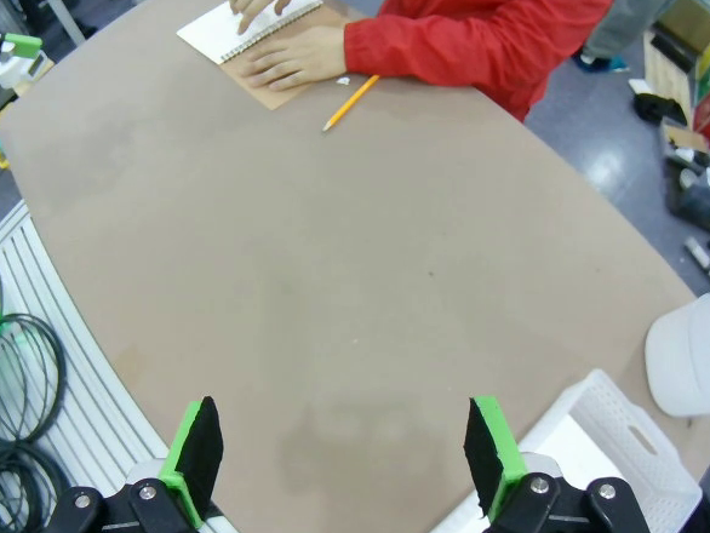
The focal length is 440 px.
The range from the camera to the spot at x=474, y=239 is 49.8 cm.
The camera sees the spot at x=654, y=275 at a depth of 48.1 cm.
The range from the camera to the spot at x=577, y=422 is 41.8 cm.
In terms of distance to the camera, between the spot at x=199, y=348 and the spot at x=475, y=122 the larger belongs to the spot at x=475, y=122.
Taking depth into account, the spot at x=474, y=239 and the spot at x=577, y=422 are 24.0 cm apart.
The camera sees the spot at x=315, y=238 at a depth of 50.0 cm.
